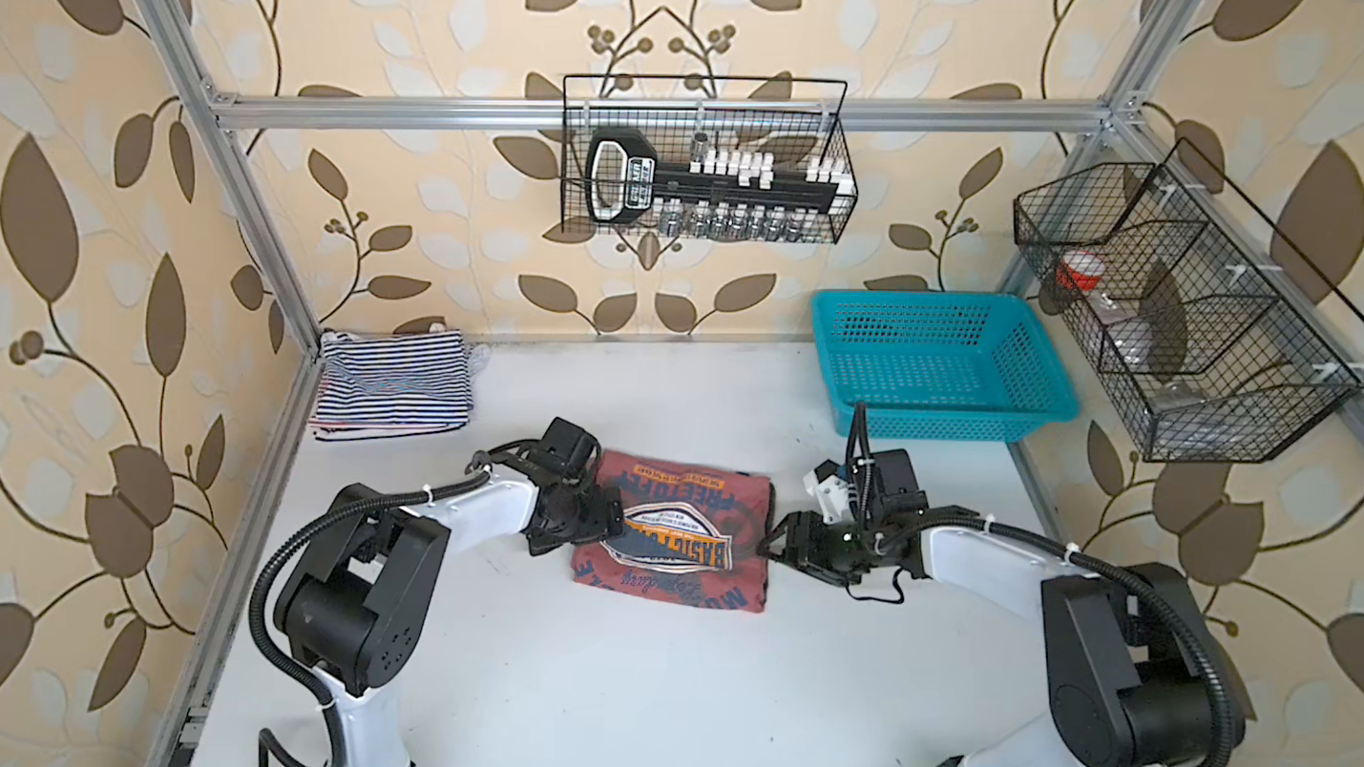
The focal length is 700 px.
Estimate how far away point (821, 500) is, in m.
0.876
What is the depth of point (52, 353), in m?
0.698
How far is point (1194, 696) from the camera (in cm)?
46.0
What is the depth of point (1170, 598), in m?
0.481
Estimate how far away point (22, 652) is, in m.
0.666
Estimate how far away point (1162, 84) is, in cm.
88.3
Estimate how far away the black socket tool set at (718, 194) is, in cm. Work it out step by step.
Opposite edges: (715, 240), (722, 148)
Physical size: about 11.7 cm
Size in pixels = sqrt((722 - 715)^2 + (240 - 148)^2) = 92 px
Distance from the camera = focal length * physical size / size in pixels = 700 * 11.7 / 92 = 89.0 cm
